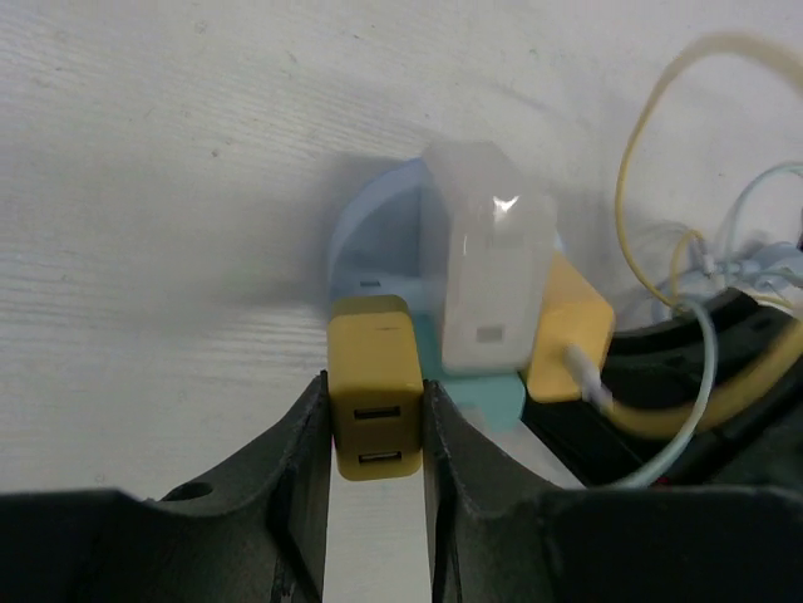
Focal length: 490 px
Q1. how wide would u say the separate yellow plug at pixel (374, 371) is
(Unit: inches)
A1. About 1 inch.

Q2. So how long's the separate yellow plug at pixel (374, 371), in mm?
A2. About 54 millimetres.

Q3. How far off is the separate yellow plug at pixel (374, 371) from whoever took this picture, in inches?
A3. About 5 inches.

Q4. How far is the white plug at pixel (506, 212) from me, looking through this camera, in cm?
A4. About 14 centimetres.

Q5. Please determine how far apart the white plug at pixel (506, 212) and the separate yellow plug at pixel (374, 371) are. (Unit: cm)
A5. About 6 centimetres.

